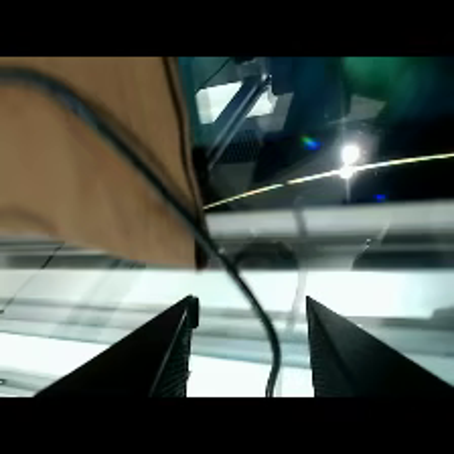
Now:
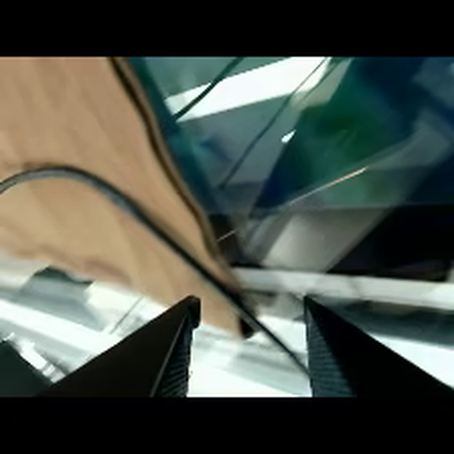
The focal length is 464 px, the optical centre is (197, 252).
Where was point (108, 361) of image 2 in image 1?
on the gripper
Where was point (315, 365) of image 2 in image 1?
on the gripper
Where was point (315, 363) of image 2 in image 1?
on the gripper
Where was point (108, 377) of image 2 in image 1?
on the gripper
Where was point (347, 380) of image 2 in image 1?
on the gripper
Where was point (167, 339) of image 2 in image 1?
on the gripper
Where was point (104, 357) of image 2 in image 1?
on the gripper
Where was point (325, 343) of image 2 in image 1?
on the gripper
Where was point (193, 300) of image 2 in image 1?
on the gripper
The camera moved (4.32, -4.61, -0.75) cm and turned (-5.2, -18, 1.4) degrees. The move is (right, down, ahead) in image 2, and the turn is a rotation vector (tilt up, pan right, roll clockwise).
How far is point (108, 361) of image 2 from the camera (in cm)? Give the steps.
Same point in image 1: it moves with the camera, so can't triangulate
Depth ~ 11.5 cm
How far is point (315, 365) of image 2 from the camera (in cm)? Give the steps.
Same point in image 1: it moves with the camera, so can't triangulate
Depth ~ 14.6 cm
